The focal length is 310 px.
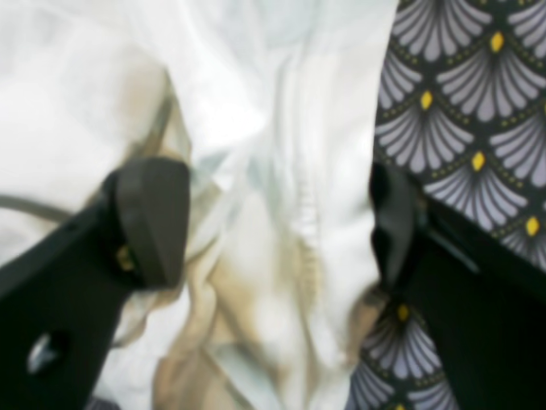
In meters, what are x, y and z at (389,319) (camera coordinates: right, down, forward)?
(0.045, 0.044, 0.120)

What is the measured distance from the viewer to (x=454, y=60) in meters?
0.11

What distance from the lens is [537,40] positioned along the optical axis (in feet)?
0.33

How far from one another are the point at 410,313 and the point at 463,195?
0.05 meters

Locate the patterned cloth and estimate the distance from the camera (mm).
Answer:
[507,114], 105 mm

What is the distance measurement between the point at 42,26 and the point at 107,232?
0.343ft

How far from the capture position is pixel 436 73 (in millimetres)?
109

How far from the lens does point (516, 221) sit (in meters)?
0.11

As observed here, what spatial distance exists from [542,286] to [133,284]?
3.52 inches

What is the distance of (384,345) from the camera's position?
120mm

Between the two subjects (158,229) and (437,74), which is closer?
(158,229)

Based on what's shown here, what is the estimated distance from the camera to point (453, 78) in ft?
0.35

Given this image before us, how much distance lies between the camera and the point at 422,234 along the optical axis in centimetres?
7.2

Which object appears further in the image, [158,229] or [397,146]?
[397,146]

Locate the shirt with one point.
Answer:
[52,114]

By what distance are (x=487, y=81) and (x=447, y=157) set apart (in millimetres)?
28

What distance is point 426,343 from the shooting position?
11.8 cm

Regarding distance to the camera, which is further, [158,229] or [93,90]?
[93,90]

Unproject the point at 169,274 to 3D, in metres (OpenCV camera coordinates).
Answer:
(-0.028, 0.019, 0.084)
